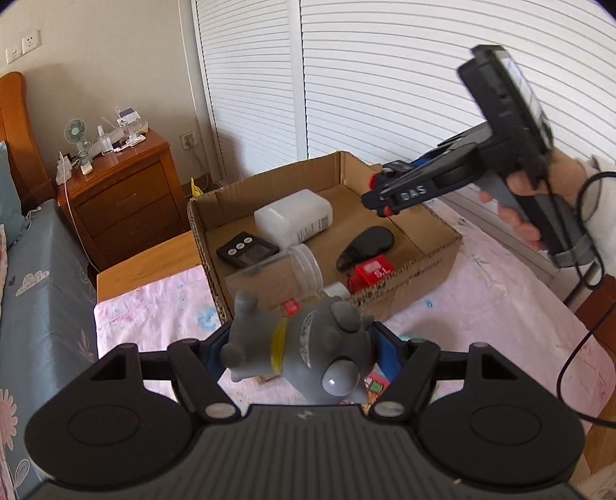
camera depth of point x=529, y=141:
12.3 centimeters.
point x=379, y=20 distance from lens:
41.7 centimeters.
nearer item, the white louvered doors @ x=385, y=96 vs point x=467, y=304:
Point x=467, y=304.
